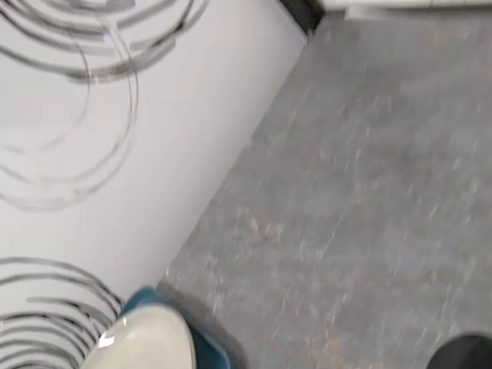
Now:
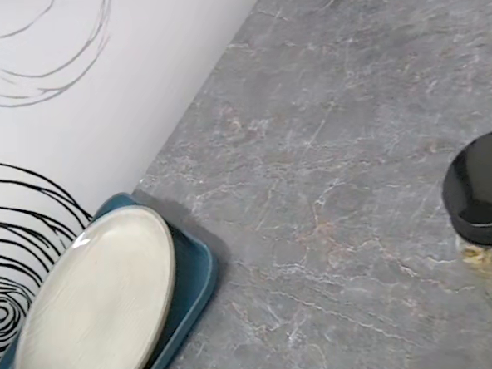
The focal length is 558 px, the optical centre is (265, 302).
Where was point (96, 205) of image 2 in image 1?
[127, 294]
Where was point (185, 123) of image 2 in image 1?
[207, 218]
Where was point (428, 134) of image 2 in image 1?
[429, 260]
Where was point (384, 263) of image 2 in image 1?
out of view
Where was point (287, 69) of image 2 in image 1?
[301, 175]
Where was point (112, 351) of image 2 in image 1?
out of view
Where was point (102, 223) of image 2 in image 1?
[129, 321]
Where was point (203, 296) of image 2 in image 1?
out of view
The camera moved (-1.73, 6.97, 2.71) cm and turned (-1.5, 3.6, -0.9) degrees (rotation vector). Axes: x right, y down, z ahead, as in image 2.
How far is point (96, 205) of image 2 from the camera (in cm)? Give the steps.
Match in image 1: (127, 294)
Lens distortion: small, but non-square pixels can throw off triangulation
Depth by eye ≈ 64.2 cm
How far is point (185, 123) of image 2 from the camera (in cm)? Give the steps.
Match in image 1: (207, 218)
Lens distortion: small, but non-square pixels can throw off triangulation
Depth by eye ≈ 58.0 cm
